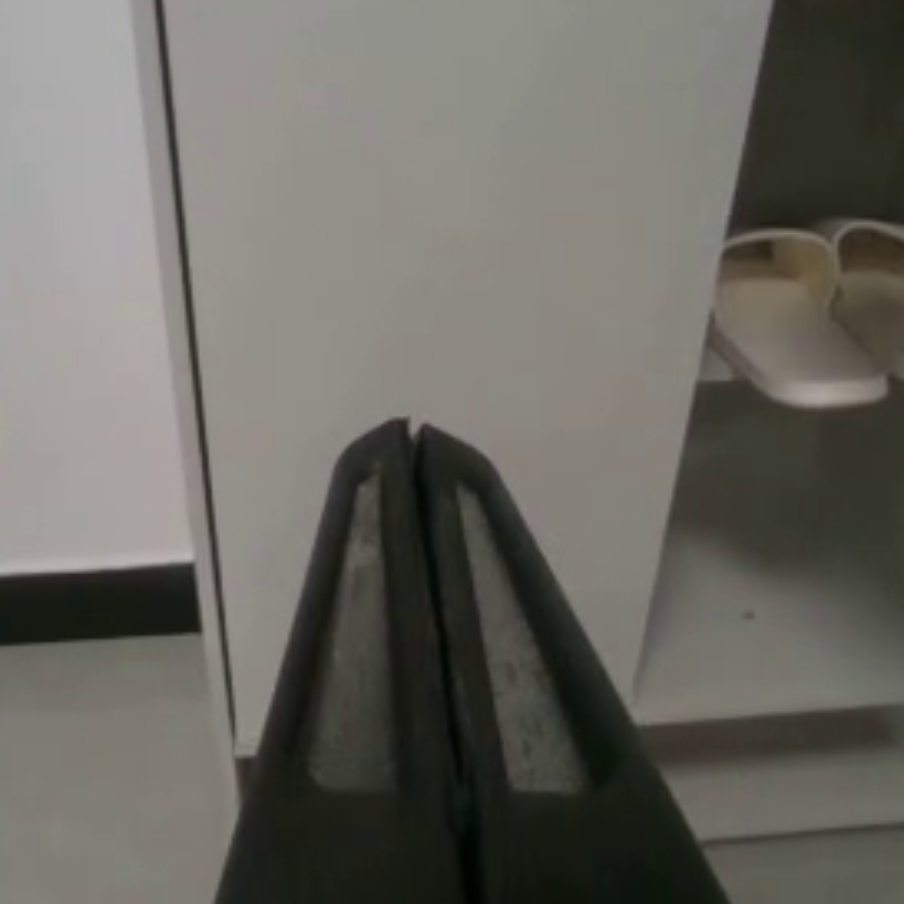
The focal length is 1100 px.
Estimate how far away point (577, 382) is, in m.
0.460
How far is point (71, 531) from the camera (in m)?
0.786
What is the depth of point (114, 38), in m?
0.593
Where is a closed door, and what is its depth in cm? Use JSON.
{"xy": [465, 230], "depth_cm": 41.1}
